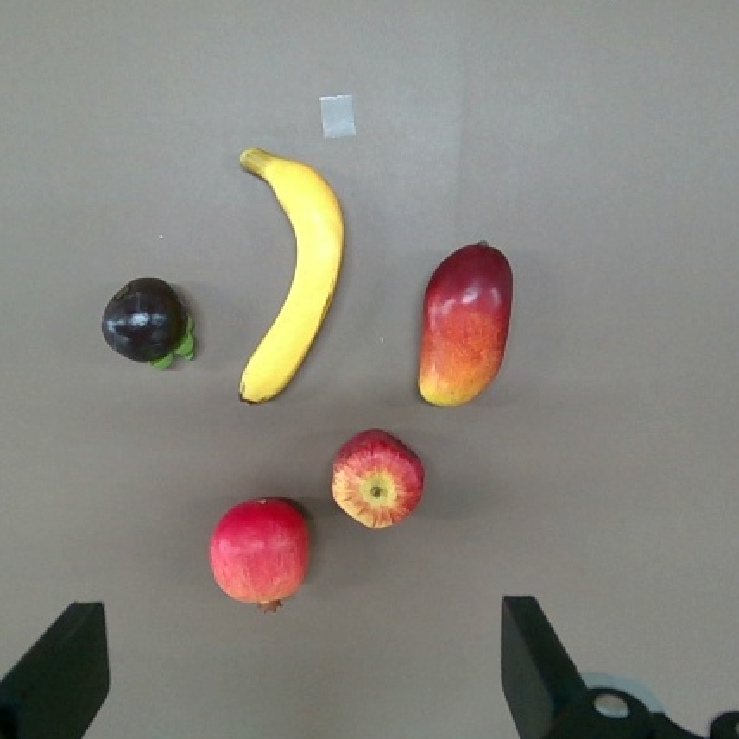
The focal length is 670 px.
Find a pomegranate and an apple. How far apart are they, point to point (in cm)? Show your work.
Pomegranate: pixel (259, 543), depth ≈ 49.3 cm
Apple: pixel (377, 479), depth ≈ 48.4 cm
Gap across the image ≈ 9.9 cm
Depth gap = 49.3 - 48.4 = 0.9 cm
Total distance = sqrt(gap across the image^2 + depth gap^2) = sqrt(9.9^2 + 0.9^2) = 9.9 cm
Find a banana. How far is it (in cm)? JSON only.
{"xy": [308, 202], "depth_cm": 48.6}
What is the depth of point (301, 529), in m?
0.52
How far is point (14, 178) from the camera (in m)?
0.51
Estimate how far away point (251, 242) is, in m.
0.52
